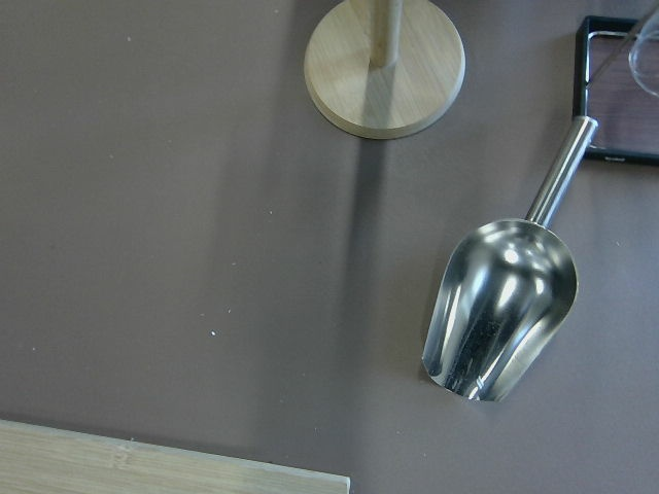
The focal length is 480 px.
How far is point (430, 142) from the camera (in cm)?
43.7
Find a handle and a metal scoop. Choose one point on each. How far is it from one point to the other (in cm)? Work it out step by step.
Handle: at (578, 139), depth: about 36.7 cm
Metal scoop: at (507, 295), depth: about 37.6 cm
Gap in the image plane: about 13.2 cm
Depth gap = 37.6 - 36.7 = 0.9 cm
Straight-line distance = sqrt(gap in the image plane^2 + depth gap^2) = sqrt(13.2^2 + 0.9^2) = 13.2 cm
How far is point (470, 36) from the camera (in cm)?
45.6
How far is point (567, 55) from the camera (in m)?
0.44
